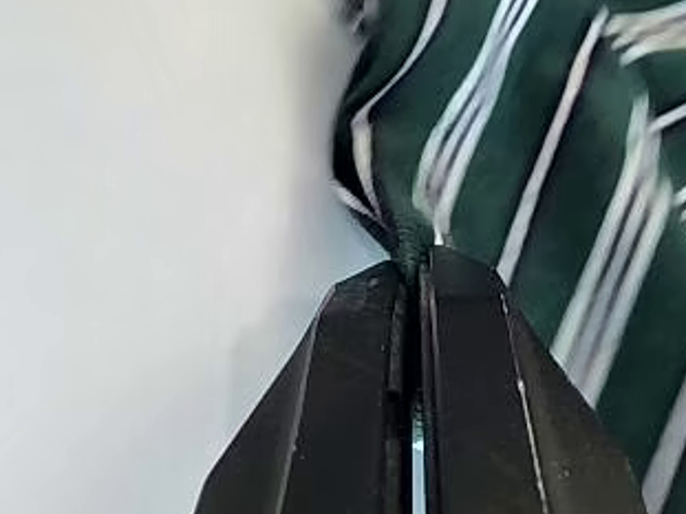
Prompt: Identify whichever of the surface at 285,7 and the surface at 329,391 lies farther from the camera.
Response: the surface at 285,7

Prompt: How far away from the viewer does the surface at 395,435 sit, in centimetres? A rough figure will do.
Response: around 6 cm

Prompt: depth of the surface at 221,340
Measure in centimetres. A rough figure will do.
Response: around 12 cm

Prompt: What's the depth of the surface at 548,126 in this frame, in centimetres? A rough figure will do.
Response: around 13 cm

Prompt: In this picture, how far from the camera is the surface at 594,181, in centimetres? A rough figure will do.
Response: around 13 cm

